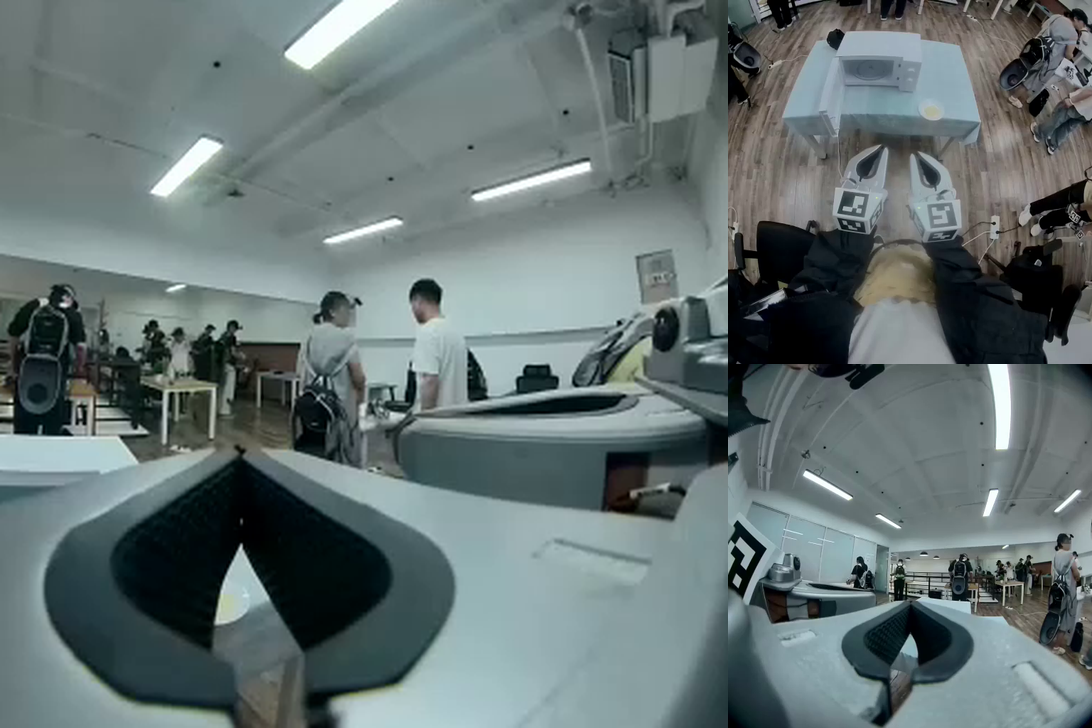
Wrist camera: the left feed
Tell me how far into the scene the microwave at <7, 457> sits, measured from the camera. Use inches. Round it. 17
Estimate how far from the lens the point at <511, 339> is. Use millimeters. 4816
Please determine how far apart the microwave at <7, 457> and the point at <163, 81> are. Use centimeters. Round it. 326
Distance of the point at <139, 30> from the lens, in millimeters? 1337
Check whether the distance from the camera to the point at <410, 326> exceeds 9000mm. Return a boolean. false
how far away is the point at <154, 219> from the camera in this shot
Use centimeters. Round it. 365
